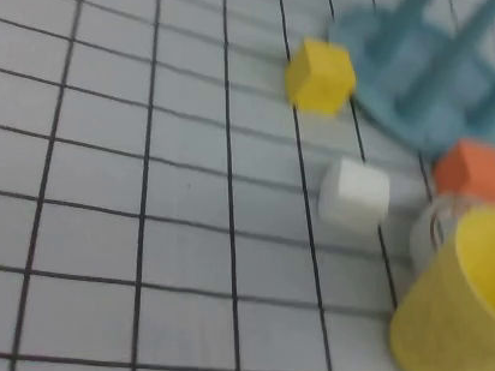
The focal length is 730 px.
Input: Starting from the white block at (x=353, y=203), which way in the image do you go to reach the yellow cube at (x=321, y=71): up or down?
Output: up
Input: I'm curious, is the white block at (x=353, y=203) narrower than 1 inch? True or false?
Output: false
